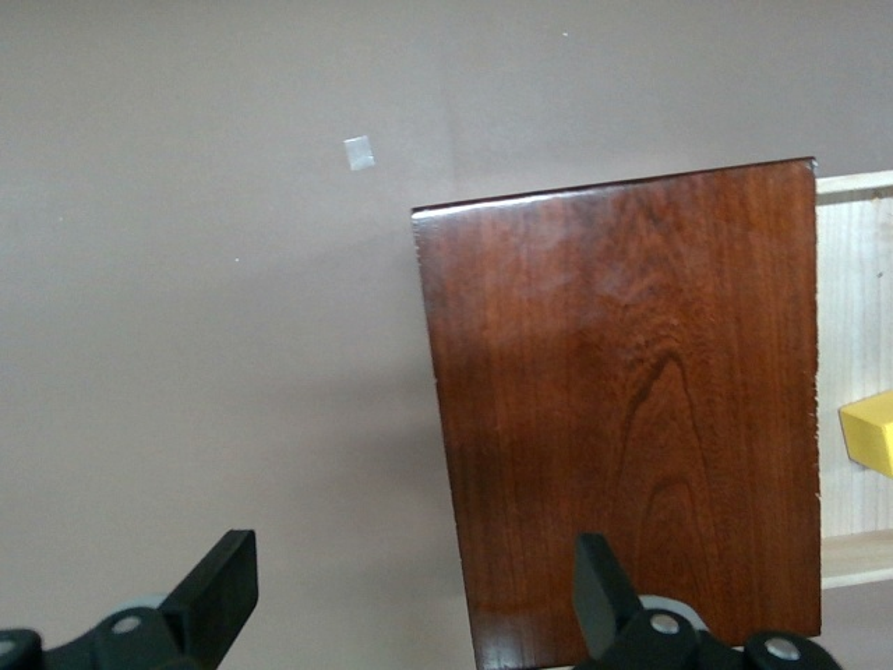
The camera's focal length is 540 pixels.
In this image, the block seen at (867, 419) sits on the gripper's right.
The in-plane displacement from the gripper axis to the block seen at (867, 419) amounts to 348 mm right and 25 mm down.
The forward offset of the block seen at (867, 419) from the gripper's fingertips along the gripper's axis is 271 mm.
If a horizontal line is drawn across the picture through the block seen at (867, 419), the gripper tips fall below it.
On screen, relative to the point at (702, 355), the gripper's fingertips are lower.
